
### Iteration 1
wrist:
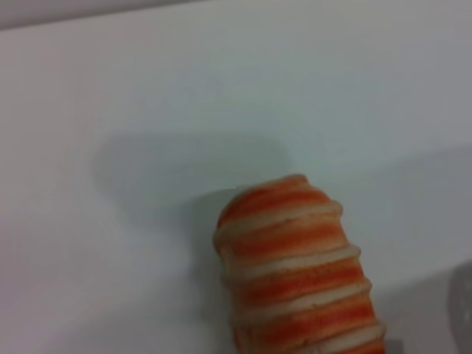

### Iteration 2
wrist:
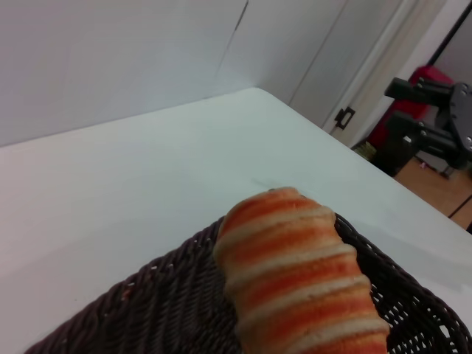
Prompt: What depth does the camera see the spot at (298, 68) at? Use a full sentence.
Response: The spot at (298, 68) is at a depth of 96.2 centimeters.

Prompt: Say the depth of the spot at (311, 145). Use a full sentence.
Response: The picture puts the spot at (311, 145) at a depth of 76.7 centimeters.

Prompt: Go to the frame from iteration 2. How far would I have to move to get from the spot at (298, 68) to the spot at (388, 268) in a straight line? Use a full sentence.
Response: Going straight from the spot at (298, 68) to the spot at (388, 268) covers 67.1 centimeters.

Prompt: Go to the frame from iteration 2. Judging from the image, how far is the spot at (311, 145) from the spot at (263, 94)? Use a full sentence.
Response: The distance from the spot at (311, 145) to the spot at (263, 94) is 16.0 centimeters.

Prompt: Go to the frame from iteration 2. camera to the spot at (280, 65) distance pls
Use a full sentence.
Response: The z-distance from the camera to the spot at (280, 65) is 87.5 centimeters.

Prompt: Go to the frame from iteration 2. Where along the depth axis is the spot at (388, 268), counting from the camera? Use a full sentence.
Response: Seen from the camera, the spot at (388, 268) lies at a depth of 36.7 centimeters.

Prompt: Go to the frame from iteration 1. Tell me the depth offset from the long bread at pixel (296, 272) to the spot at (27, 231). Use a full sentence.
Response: The additional distance from the camera to the spot at (27, 231), beyond the long bread at pixel (296, 272), is 5.6 centimeters.

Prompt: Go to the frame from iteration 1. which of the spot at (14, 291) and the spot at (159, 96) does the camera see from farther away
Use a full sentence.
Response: Of the spot at (14, 291) and the spot at (159, 96), the one with the larger depth is the spot at (159, 96).

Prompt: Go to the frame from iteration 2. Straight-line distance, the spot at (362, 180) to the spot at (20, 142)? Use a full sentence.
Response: Between the spot at (362, 180) and the spot at (20, 142), the distance is 51.9 centimeters.

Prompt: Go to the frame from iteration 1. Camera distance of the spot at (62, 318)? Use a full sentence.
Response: The estimated depth of the spot at (62, 318) from the camera is 22.4 centimeters.

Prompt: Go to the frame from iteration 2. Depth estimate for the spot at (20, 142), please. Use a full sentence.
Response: The camera sees the spot at (20, 142) at a depth of 45.6 centimeters.

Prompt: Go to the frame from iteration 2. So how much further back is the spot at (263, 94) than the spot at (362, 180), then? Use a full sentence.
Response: Along the optical axis, the spot at (263, 94) lies beyond the spot at (362, 180) by 11.7 centimeters.

